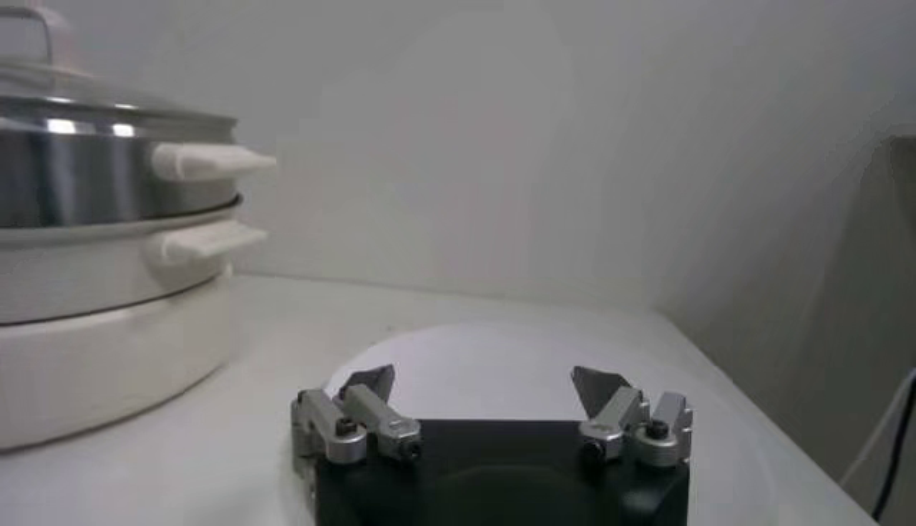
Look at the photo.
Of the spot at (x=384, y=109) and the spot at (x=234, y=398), the spot at (x=234, y=398) is lower.
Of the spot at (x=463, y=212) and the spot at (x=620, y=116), the spot at (x=620, y=116) is higher.
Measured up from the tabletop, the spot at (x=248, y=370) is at 0 cm.
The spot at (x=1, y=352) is 8 cm above the tabletop.
